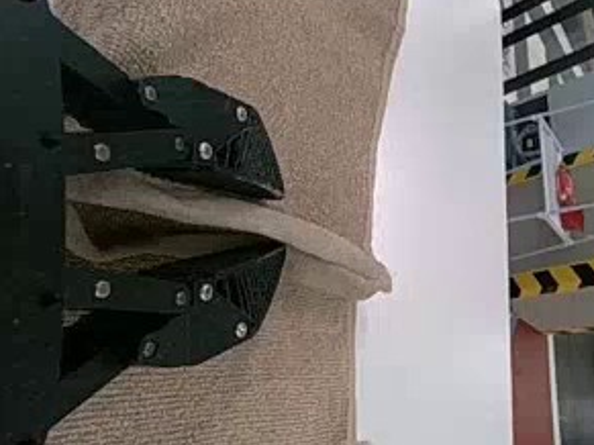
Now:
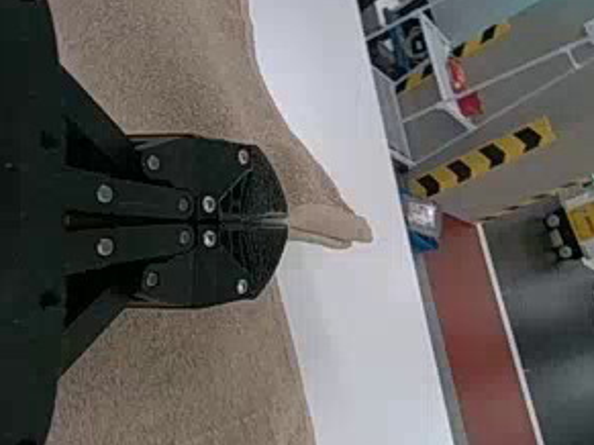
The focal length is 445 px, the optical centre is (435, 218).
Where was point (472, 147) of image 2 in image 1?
[564, 262]
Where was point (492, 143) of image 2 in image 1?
[587, 263]
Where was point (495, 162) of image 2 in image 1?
[585, 283]
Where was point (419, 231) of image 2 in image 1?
hidden
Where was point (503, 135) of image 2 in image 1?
out of view
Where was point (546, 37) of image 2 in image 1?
out of view
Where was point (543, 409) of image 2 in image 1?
out of view
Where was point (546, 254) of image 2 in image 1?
out of view
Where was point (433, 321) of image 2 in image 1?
hidden
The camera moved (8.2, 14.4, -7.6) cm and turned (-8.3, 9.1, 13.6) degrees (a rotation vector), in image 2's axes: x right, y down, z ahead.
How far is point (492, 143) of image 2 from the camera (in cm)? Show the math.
Match in image 1: (587, 263)
Lens distortion: small
With the camera's turn undone = (587, 263) rotated by (8.3, -9.1, -13.6) degrees = (511, 171)
Parallax in y = 171 - 143 = 28 px
Pixels from centre = 171 - 218 = -47 px
Depth = (focal length × move down - pixels from centre × move ahead) / parallax = (445 × 14.4 - (-47) × (-7.6)) / 28 = (6408 - 357.2) / 28 = 6050.8 / 28 = 216.1 cm
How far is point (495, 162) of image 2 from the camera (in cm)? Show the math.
Match in image 1: (585, 283)
Lens distortion: small
With the camera's turn undone = (585, 283) rotated by (8.3, -9.1, -13.6) degrees = (513, 190)
Parallax in y = 190 - 162 = 28 px
Pixels from centre = 190 - 218 = -28 px
Depth = (focal length × move down - pixels from centre × move ahead) / parallax = (445 × 14.4 - (-28) × (-7.6)) / 28 = (6408 - 212.8) / 28 = 6195.2 / 28 = 221.3 cm
